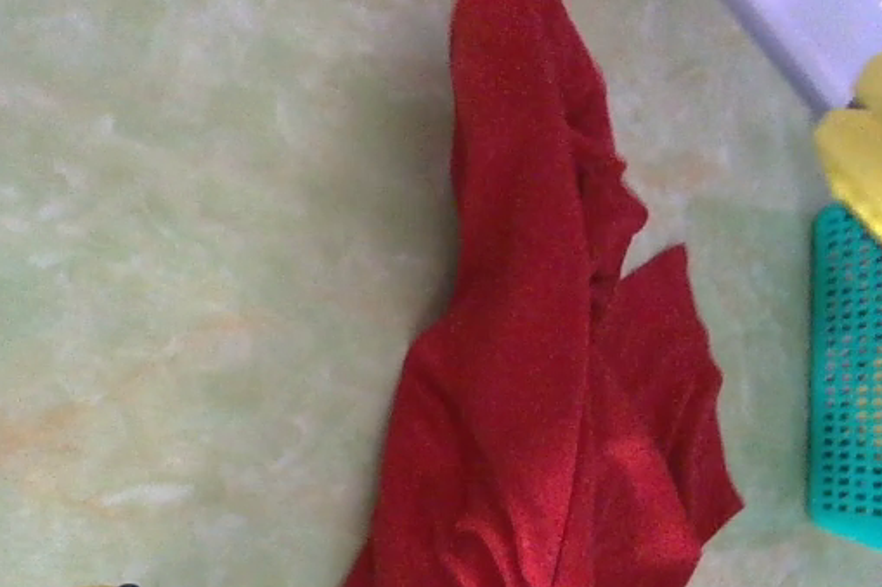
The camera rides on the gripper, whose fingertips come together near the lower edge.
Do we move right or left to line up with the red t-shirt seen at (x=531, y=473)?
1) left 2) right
2)
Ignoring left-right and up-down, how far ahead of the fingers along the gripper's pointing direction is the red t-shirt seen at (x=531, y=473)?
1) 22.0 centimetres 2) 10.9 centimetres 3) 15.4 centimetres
3)
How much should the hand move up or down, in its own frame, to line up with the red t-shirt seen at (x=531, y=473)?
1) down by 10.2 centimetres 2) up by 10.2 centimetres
1)
